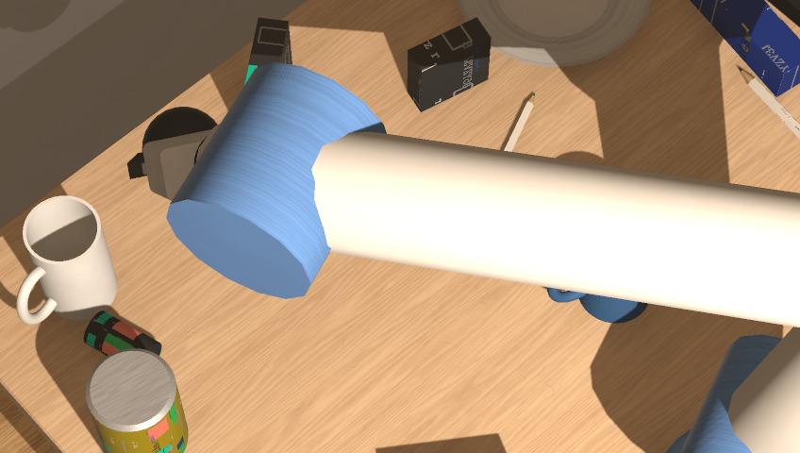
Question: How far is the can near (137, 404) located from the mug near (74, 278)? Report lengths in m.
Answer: 0.15m

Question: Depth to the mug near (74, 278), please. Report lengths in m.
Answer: 1.68m

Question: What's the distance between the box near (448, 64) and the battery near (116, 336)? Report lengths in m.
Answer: 0.39m

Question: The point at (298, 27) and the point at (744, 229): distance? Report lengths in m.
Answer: 0.77m

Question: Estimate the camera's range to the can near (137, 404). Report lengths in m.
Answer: 1.59m

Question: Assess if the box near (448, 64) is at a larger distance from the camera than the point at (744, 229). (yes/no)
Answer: yes

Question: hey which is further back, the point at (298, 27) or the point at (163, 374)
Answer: the point at (298, 27)

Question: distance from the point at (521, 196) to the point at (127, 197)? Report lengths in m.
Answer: 0.65m

